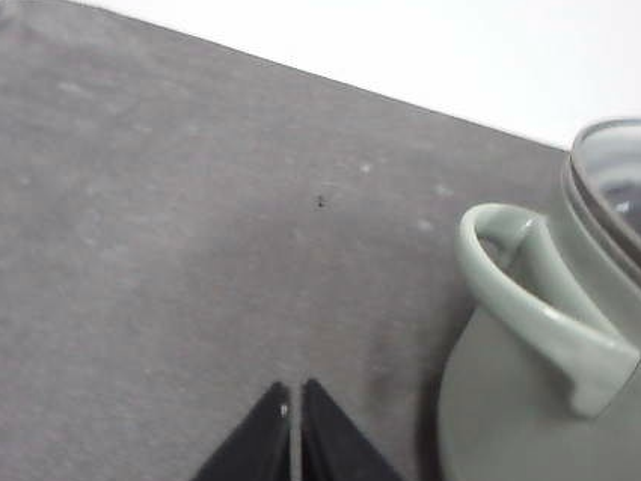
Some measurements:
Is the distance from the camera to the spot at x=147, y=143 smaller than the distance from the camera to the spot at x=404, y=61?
Yes
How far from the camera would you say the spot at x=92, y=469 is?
Approximately 0.251 m
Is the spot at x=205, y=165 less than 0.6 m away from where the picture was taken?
Yes
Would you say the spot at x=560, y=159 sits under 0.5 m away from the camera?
No
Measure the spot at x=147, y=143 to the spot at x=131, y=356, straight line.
Approximately 0.220 m
